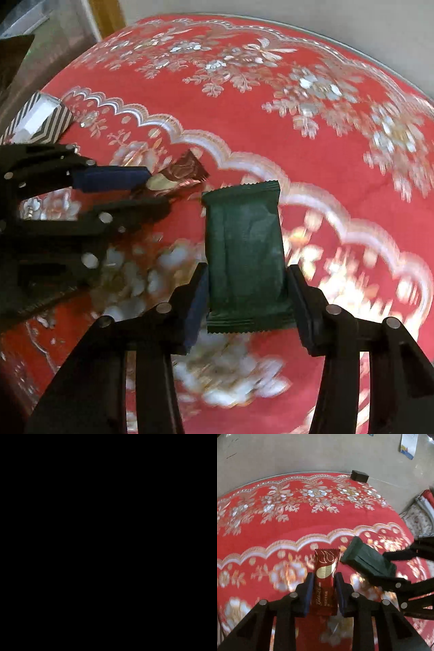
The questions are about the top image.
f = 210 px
The real-world width of the dark green snack packet located at (245, 250) is close to 45 millimetres.
Judging by eye, the dark green snack packet located at (245, 250) is 118 millimetres from the camera.
